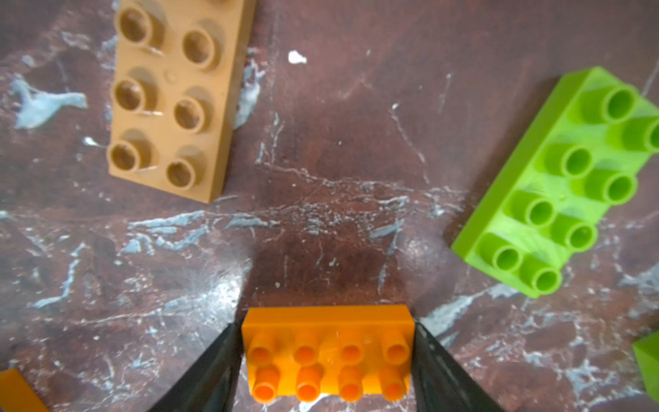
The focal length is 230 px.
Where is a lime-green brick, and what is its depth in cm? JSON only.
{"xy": [589, 142], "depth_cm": 6.7}
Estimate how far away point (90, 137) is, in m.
0.079
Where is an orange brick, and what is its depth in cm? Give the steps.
Location: (323, 349)
Endpoints: (246, 356), (411, 353)
Apparent size = sqrt((411 - 246)^2 + (356 - 353)^2) = 165 px
True size: about 5.9 cm
Distance = focal length * true size / apparent size = 230 * 5.9 / 165 = 8.2 cm
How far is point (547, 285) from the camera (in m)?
0.077
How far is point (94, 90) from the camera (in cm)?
7.5
